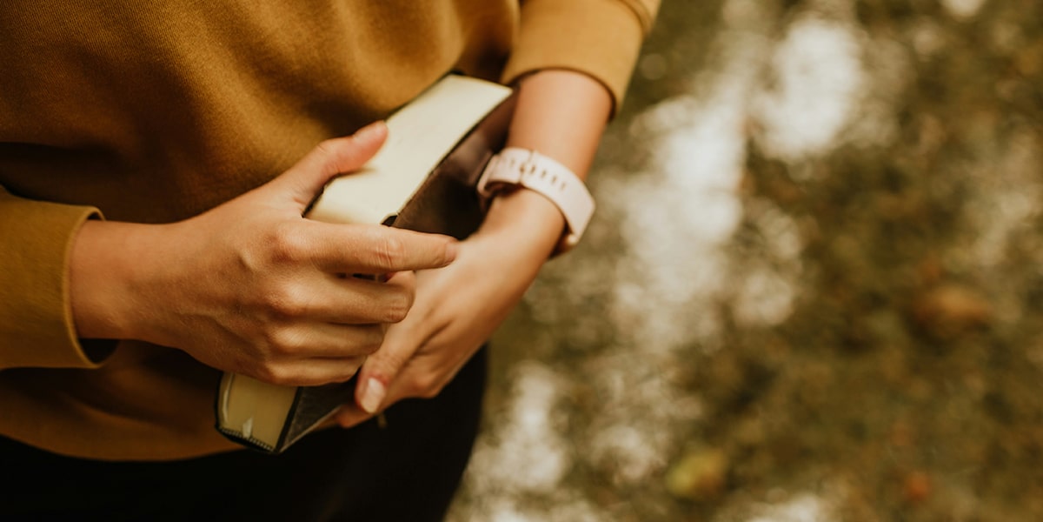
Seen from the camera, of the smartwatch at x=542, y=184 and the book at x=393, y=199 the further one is the smartwatch.
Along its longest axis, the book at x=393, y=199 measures 19cm.
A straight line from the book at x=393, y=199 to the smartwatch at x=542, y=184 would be 10cm long.
